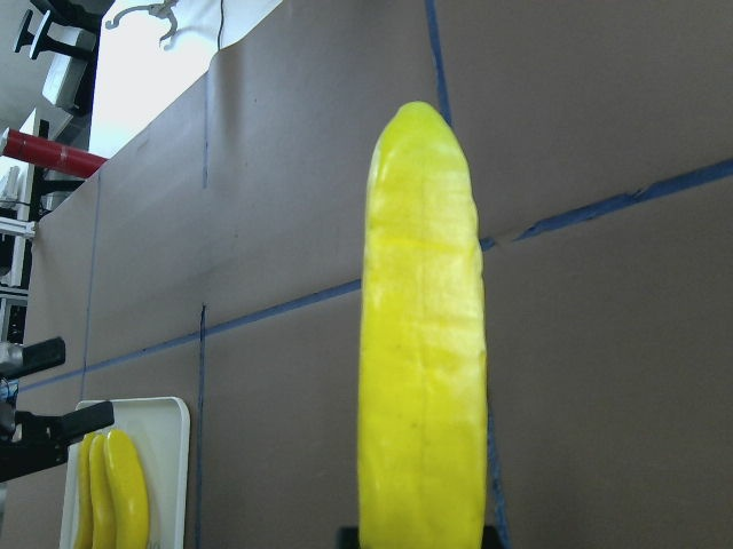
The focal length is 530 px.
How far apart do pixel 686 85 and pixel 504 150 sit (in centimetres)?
12.7

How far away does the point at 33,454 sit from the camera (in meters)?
0.466

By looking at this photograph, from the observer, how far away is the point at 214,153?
0.735m

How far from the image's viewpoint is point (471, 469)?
116mm

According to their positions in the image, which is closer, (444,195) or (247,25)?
(444,195)

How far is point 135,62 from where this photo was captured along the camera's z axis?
129.2 centimetres

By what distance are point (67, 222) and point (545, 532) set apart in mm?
1142

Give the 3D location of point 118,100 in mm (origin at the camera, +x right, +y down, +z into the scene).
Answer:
(-624, -433, 1324)

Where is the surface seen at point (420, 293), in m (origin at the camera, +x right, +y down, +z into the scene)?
(0.012, 0.005, 0.125)

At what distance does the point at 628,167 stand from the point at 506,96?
11.9 centimetres

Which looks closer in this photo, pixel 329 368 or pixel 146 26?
pixel 329 368

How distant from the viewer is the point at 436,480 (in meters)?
0.115

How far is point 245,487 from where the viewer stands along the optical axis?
0.564 meters

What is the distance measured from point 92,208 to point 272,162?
59.8cm

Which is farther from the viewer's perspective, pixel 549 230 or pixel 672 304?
pixel 549 230

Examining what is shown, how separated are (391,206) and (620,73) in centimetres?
30.8

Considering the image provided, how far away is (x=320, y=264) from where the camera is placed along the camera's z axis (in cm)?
54.2

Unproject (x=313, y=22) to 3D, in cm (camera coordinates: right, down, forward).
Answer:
(-6.4, -29.4, 62.1)

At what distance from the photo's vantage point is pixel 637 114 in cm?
34.8

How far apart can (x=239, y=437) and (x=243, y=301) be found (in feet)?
0.506

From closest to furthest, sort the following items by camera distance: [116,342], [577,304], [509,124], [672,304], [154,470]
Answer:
[672,304], [577,304], [509,124], [154,470], [116,342]

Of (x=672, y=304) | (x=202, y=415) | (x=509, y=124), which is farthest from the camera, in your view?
(x=202, y=415)

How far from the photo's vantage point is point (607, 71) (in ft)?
1.201
